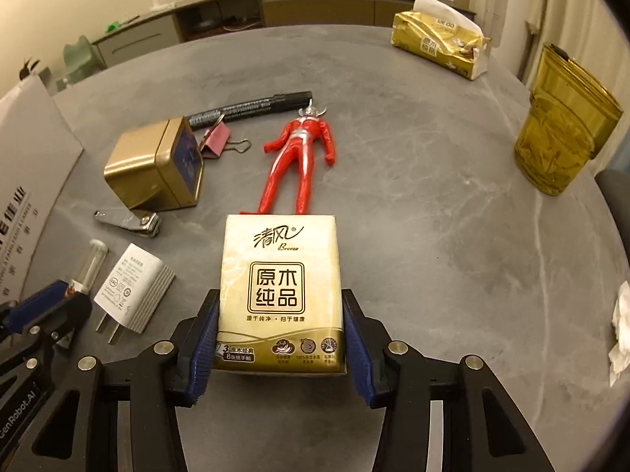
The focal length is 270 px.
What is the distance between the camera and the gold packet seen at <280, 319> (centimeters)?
10.0 cm

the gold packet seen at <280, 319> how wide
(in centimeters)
4.9 cm

